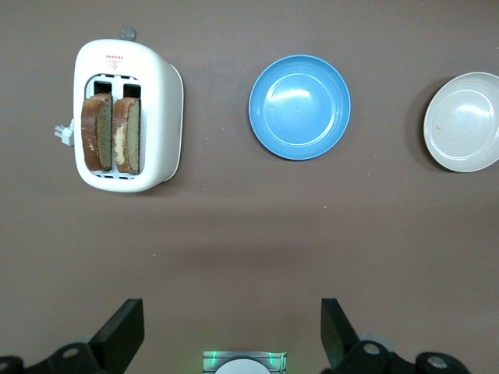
Centring the slice horizontally in the frame: does it need to travel right or left? Answer in JSON.
Answer: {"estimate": "right"}
Which is it for the blue plate at [300, 97] to reach the slice: farther from the camera, or closer to it? Answer in JSON.
Answer: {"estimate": "closer"}
Is the blue plate at [300, 97] too wide for gripper fingers that max out at 500 millimetres? Answer in JSON.
Answer: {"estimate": false}
With respect to the blue plate at [300, 97], is the slice on the right or the left as seen in the photo? Answer in JSON.
Answer: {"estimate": "left"}
